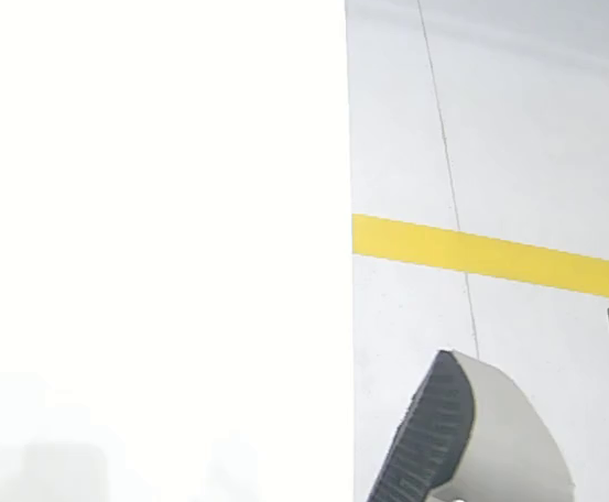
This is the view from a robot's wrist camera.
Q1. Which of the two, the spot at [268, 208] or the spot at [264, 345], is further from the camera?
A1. The spot at [268, 208].

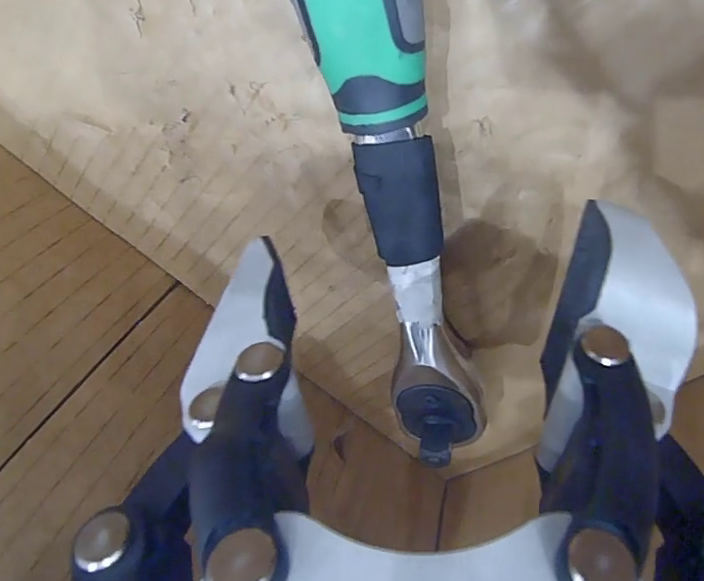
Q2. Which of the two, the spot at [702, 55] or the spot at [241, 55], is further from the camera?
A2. The spot at [241, 55].

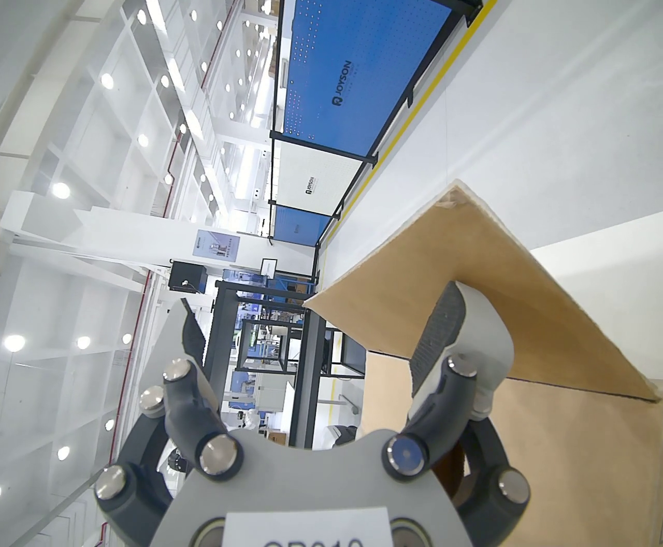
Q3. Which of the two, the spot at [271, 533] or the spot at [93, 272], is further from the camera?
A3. The spot at [93, 272].

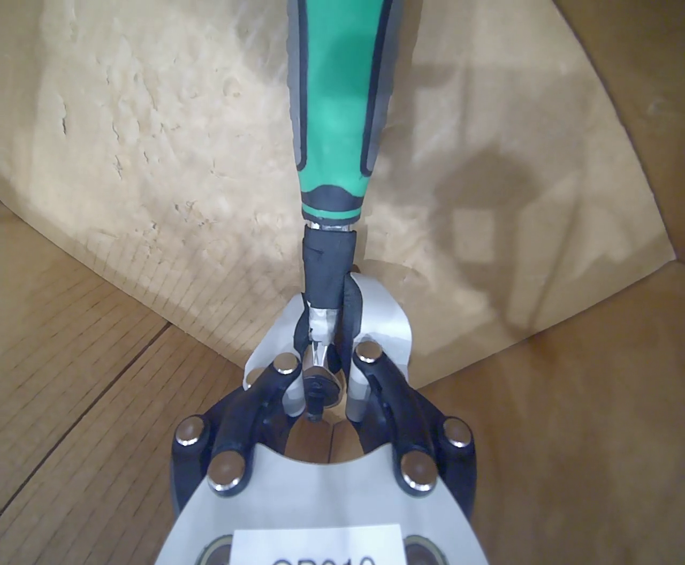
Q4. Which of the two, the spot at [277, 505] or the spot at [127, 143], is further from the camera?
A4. The spot at [127, 143].

